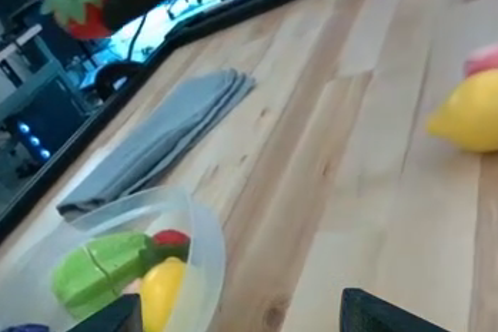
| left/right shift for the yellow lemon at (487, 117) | right: 5.8 in |
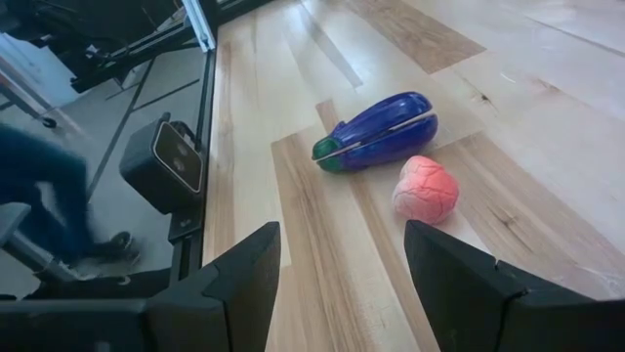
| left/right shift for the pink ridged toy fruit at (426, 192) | right: 1.5 in |
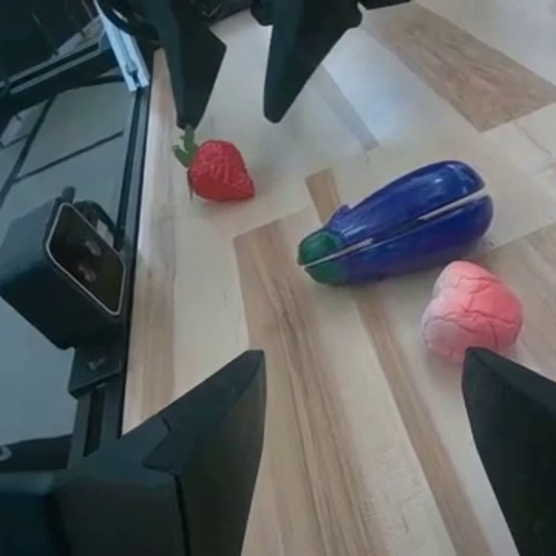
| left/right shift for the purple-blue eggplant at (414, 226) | right: 0.9 in |
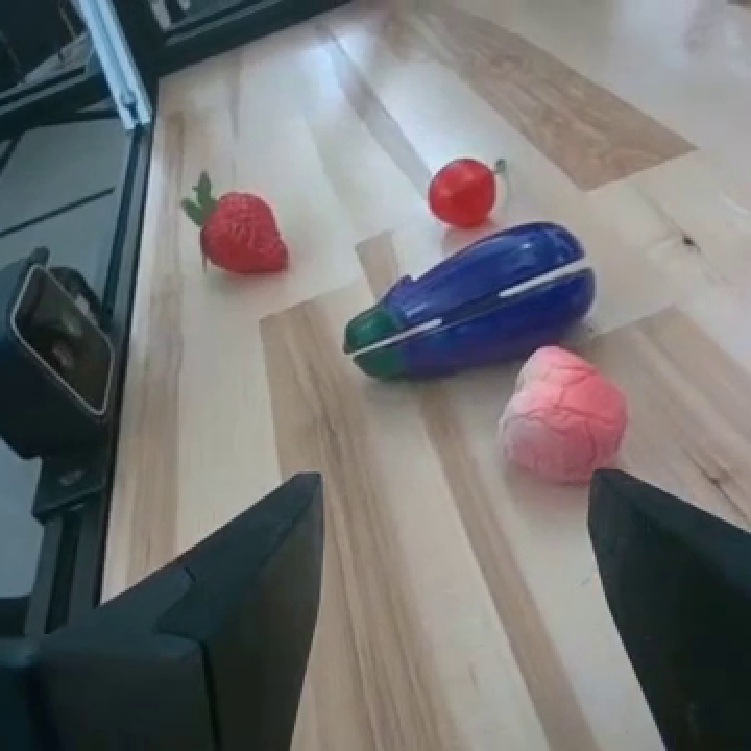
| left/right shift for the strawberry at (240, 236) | left: 2.8 in |
